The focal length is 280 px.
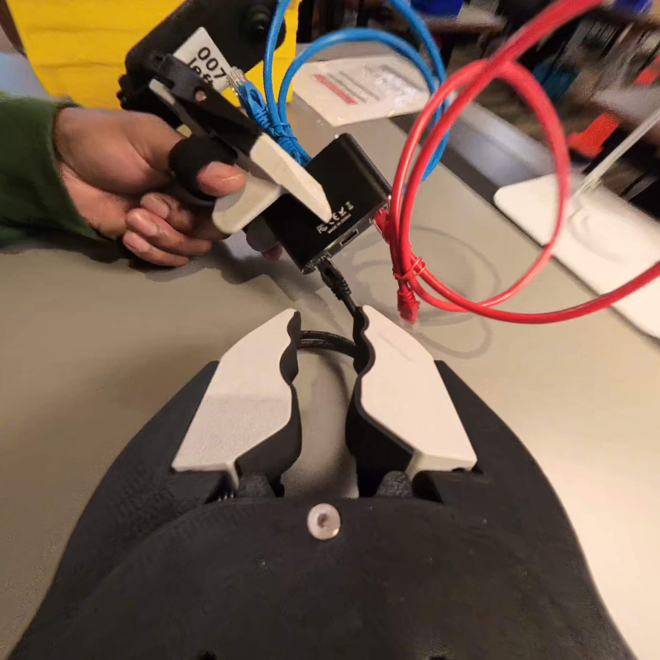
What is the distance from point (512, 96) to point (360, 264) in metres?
4.156

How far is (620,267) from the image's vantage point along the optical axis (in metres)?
0.286

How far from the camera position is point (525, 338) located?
232 mm

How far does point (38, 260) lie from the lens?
0.221 m

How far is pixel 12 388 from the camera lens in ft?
0.554

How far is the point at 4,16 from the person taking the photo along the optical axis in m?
1.720

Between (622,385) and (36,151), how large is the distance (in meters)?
0.444

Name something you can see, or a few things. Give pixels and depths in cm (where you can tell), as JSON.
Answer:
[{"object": "black switch", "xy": [339, 185], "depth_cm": 16.8}, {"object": "bundled blue cord", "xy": [357, 35]}, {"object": "grey table", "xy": [143, 357], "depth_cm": 18.8}, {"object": "yellow box", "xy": [71, 35], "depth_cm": 27.3}, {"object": "black cord", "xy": [337, 282]}, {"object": "sleeved paper sheet", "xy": [357, 82], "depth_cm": 48.0}]

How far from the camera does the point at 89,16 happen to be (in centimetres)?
26.8

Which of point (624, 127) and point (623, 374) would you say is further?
point (624, 127)

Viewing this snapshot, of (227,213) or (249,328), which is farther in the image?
(249,328)

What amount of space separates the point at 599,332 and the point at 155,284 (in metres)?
0.379

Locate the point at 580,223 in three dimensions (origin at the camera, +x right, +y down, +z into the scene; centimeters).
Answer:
(28.3, -12.0, 31.2)

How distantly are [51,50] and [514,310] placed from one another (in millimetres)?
513

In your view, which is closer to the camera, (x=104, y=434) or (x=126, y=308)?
(x=104, y=434)

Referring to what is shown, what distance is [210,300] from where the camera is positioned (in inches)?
8.59

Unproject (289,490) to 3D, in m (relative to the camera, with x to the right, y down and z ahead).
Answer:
(-0.023, 0.091, 0.157)

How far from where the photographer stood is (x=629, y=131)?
3.634ft
